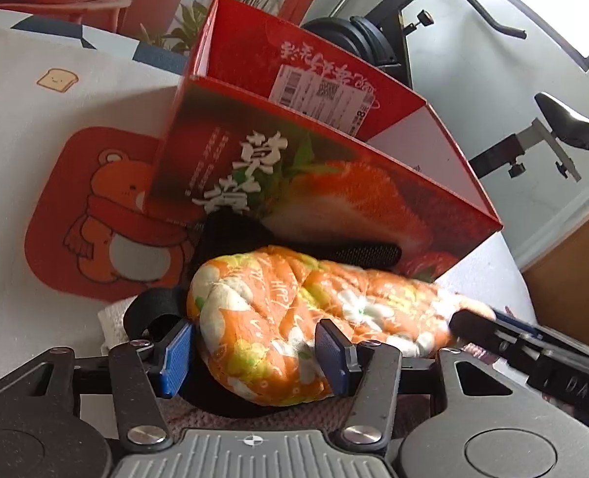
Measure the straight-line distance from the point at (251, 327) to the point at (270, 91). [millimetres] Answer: Around 360 mm
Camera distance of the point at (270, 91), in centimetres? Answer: Around 42.7 cm
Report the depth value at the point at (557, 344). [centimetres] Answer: Around 21.2 cm
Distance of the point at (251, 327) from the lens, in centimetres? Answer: Around 14.1 cm
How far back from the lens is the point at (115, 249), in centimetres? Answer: Around 24.4 cm
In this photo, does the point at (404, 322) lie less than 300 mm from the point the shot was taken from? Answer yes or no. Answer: Yes
